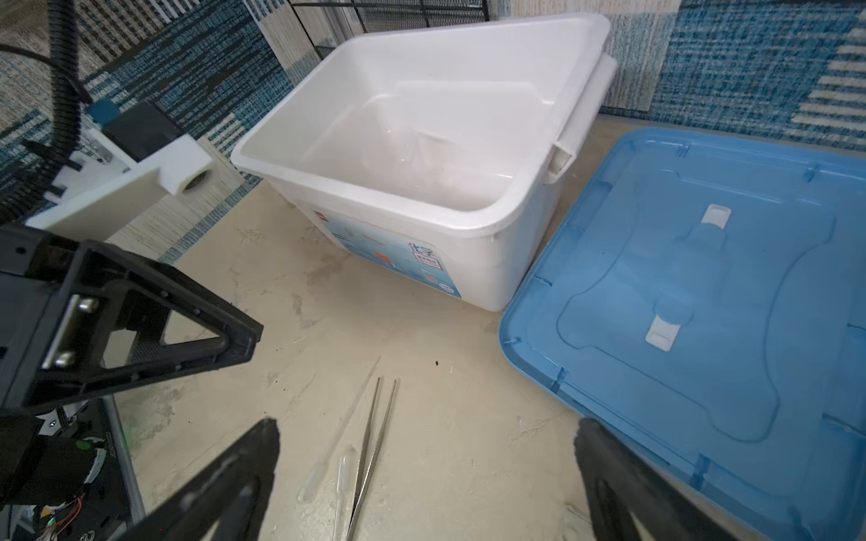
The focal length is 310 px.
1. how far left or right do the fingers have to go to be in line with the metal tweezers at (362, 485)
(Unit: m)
Left: 0.059 m.
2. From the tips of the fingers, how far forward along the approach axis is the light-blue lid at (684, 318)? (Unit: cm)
Approximately 15.8 cm.
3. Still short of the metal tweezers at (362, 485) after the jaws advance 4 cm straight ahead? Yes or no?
Yes.
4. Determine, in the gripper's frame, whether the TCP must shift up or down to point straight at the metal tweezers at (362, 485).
Down.
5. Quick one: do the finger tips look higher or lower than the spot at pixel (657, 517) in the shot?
Higher.
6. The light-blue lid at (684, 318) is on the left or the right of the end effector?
Right.
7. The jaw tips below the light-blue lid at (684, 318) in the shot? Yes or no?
Yes.
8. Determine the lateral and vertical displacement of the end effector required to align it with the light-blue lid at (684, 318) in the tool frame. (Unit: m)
Right: 0.230 m and down: 0.072 m.
